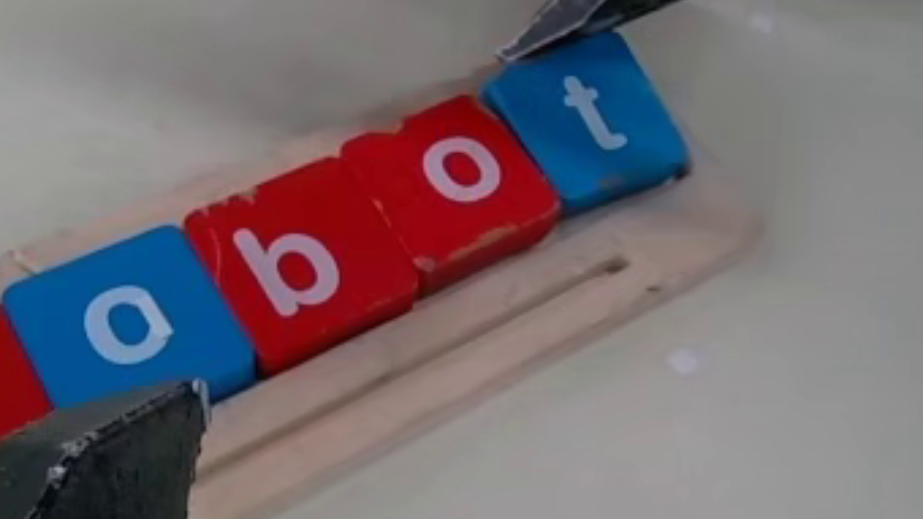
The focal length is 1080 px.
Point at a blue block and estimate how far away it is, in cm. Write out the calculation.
Pixel: (582, 107)
Edge pixels: (545, 54), (629, 191)
Apparent size = sqrt((629 - 545)^2 + (191 - 54)^2) = 161 px
Actual size ≈ 3.3 cm
Distance from the camera = focal length * actual size / apparent size = 1080 * 3.3 / 161 = 22.1 cm
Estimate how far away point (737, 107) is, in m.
0.23
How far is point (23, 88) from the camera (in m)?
0.20
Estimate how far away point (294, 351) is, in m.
0.18
